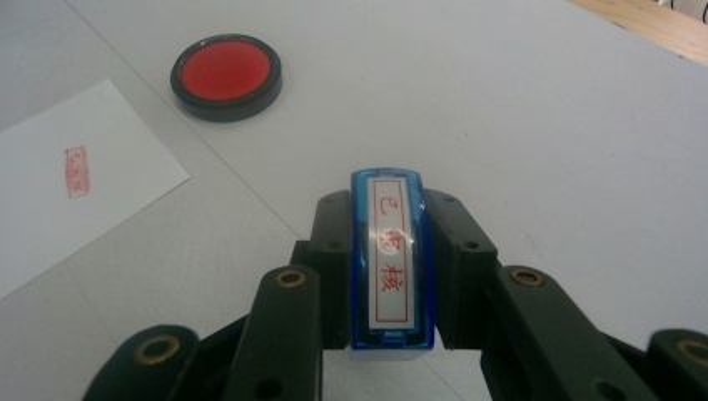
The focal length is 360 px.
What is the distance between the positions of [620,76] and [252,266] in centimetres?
27.6

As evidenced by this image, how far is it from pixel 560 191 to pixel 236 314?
184 mm

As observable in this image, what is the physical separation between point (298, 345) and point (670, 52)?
347mm

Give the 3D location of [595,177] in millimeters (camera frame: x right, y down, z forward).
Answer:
(140, -13, 209)

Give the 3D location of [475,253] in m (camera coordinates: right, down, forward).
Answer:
(0.025, 0.011, 0.073)

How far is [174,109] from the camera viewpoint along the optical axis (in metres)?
0.23

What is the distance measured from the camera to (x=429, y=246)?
0.09 meters

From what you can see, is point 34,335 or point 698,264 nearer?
point 34,335

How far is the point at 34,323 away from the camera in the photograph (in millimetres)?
163

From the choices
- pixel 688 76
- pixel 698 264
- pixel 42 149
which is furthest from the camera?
pixel 688 76

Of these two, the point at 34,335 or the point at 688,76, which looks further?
the point at 688,76

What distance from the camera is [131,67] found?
24.6 centimetres

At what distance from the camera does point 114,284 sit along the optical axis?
0.565ft

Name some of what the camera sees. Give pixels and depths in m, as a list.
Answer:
- paper [59, 182]: 0.200 m
- blue stamp [389, 268]: 0.084 m

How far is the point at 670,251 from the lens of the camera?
187 mm

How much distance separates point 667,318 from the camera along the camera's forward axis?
0.557 ft

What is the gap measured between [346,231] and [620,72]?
0.897ft

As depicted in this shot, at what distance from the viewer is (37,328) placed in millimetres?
162
